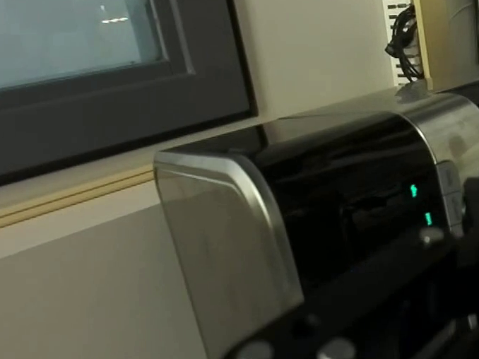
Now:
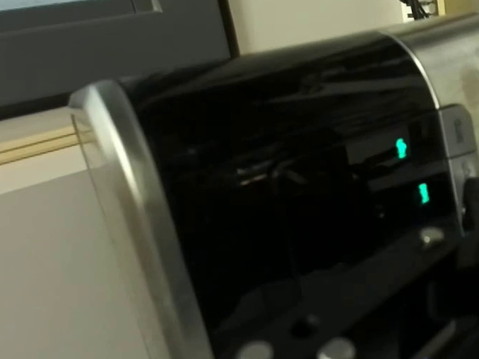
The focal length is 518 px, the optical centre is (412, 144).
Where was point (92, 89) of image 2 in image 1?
[232, 161]
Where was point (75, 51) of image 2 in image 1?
[124, 109]
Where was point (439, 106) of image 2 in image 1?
[436, 162]
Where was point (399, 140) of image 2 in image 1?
[412, 185]
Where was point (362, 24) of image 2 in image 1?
[357, 75]
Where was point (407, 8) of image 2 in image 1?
[396, 60]
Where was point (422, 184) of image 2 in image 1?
[427, 212]
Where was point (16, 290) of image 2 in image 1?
[86, 310]
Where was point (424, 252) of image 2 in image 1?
on the gripper
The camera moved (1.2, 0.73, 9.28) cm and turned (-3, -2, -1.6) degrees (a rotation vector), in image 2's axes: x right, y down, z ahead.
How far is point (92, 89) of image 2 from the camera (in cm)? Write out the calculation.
In image 1: (232, 161)
Lens distortion: small
Corrected for the turn = (232, 161) rotated by (3, 2, 1.6) degrees = (252, 129)
Shift in x = 252 - 92 = 160 px
Pixels from centre = 252 - 412 = -160 px
Depth = (focal length · move right - pixels from centre · move ahead) / shift = (518 · 1.2 - (-160) · 9.28) / 160 = (621.6 - (-1484.8)) / 160 = 2106.4 / 160 = 13.2 cm
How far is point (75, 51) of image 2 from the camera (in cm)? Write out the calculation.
In image 1: (124, 109)
Lens distortion: small
Corrected for the turn = (124, 109) rotated by (3, 2, 1.6) degrees = (147, 75)
Shift in x = 147 - 75 = 72 px
Pixels from centre = 147 - 412 = -265 px
Depth = (focal length · move right - pixels from centre · move ahead) / shift = (518 · 1.2 - (-265) · 9.28) / 72 = (621.6 - (-2459.2)) / 72 = 3080.8 / 72 = 42.8 cm
